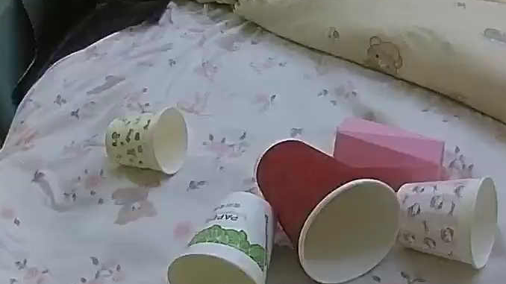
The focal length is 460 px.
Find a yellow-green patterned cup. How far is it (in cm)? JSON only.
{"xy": [148, 141], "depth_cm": 44.5}
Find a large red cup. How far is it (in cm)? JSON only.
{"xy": [330, 208], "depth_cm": 31.1}
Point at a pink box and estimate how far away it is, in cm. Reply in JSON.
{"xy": [390, 148], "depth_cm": 39.0}
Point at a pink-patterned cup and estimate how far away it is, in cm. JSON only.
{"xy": [446, 219], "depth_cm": 31.7}
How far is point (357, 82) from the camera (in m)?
0.564
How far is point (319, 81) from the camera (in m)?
0.596
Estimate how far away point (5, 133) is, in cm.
61.1
